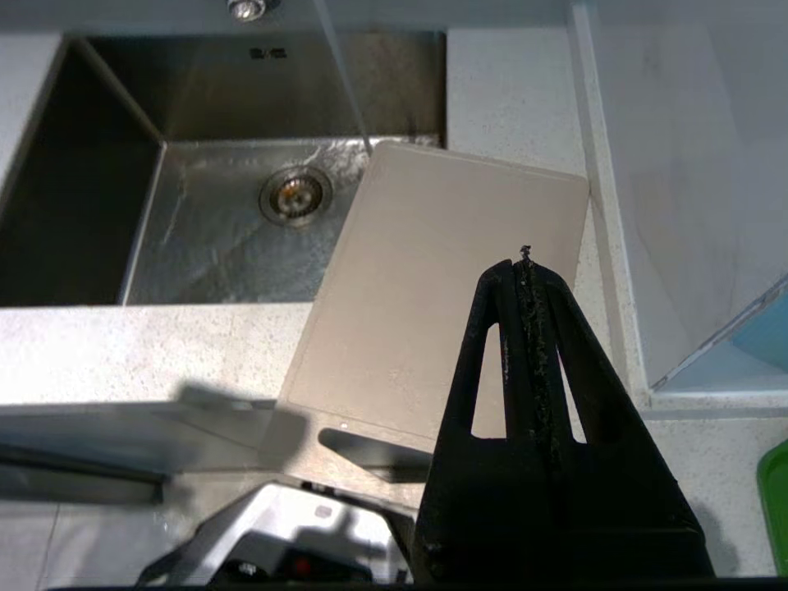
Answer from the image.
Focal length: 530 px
The real width of the drain is roughly 11.6 centimetres.
Measured from the camera, the stainless steel sink basin is 83.5 centimetres away.
